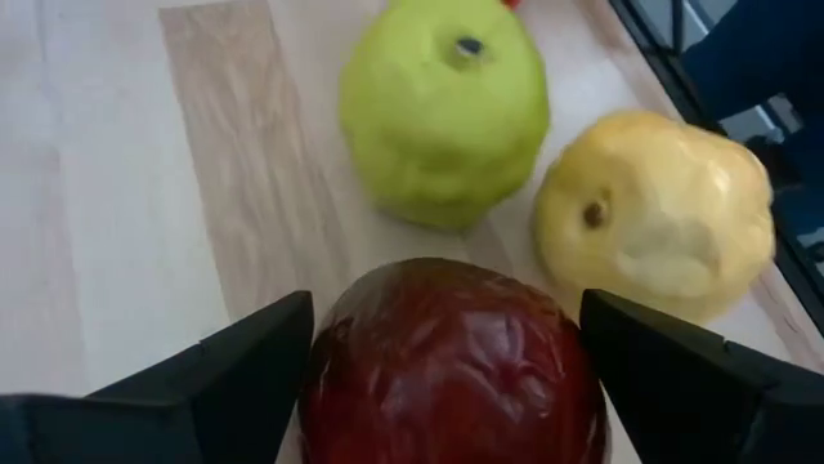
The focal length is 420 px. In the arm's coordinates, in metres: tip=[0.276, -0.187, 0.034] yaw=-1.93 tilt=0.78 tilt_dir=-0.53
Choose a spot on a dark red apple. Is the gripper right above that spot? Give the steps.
Dark red apple: at (449, 367)
Spot straight below the gripper: (453, 308)
Gap right in the image ≈ -0.008 m
Gap up in the image ≈ -0.018 m
Image right, in the arm's axes = (cos(yaw), sin(yaw)) = (cos(-1.93), sin(-1.93)) = (-0.352, -0.936)
Image up, in the arm's axes = (-sin(yaw), cos(yaw)) = (0.936, -0.352)
Move = gap right × image right + gap up × image up = -0.008 × (-0.352, -0.936) + (-0.018) × (0.936, -0.352) = (-0.014, 0.014) m
Goal = tip + move = (0.276, -0.187) + (-0.014, 0.014) = (0.262, -0.173) m
Distance to move = √((-0.014)² + 0.014²) = 0.01980 m
Lined up (within 0.02 m)? 0.01980 < 0.02, so yes
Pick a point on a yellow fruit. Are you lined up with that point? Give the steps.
Yellow fruit: at (657, 212)
Spot straight below the gripper: (453, 308)
Gap right in the image ≈ 0.058 m
Gap up in the image ≈ 0.027 m
Image right, in the arm's axes = (cos(yaw), sin(yaw)) = (cos(-1.93), sin(-1.93)) = (-0.352, -0.936)
Image up, in the arm's axes = (-sin(yaw), cos(yaw)) = (0.936, -0.352)
Move = gap right × image right + gap up × image up = 0.058 × (-0.352, -0.936) + 0.027 × (0.936, -0.352) = (0.005, -0.064) m
Goal = tip + move = (0.276, -0.187) + (0.005, -0.064) = (0.281, -0.251) m
Distance to move = √(0.005² + (-0.064)²) = 0.064 m
Lined up (within 0.02 m)? 0.064 ≥ 0.02, so no
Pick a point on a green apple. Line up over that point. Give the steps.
Green apple: at (443, 110)
Spot straight below the gripper: (453, 308)
Gap right in the image ≈ -0.004 m
Gap up in the image ≈ 0.054 m
Image right, in the arm's axes = (cos(yaw), sin(yaw)) = (cos(-1.93), sin(-1.93)) = (-0.352, -0.936)
Image up, in the arm's axes = (-sin(yaw), cos(yaw)) = (0.936, -0.352)
Move = gap right × image right + gap up × image up = -0.004 × (-0.352, -0.936) + 0.054 × (0.936, -0.352) = (0.052, -0.015) m
Goal = tip + move = (0.276, -0.187) + (0.052, -0.015) = (0.328, -0.202) m
Distance to move = √(0.052² + (-0.015)²) = 0.054 m
Already lined up (within 0.02 m)? 0.054 ≥ 0.02, so no
